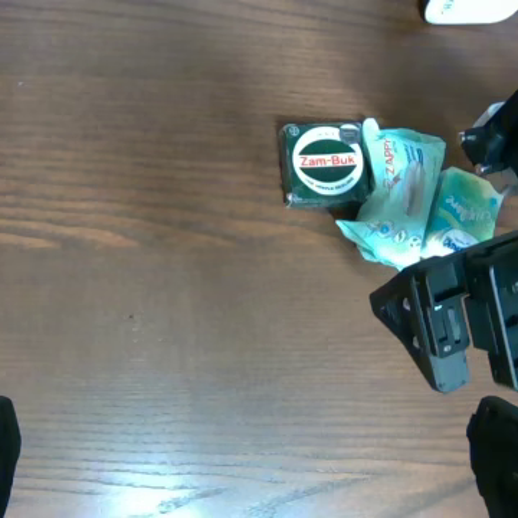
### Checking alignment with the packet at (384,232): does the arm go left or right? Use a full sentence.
Aligning the TCP with the packet at (384,232) requires a shift to the right.

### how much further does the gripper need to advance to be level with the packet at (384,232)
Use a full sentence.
The packet at (384,232) lies ahead of the gripper tips, along the gripper axis, by 25.0 cm.

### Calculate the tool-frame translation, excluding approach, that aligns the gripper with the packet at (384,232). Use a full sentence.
To line the gripper up with the packet at (384,232) in its own frame, it should move 10.8 cm right and 6.1 cm down.

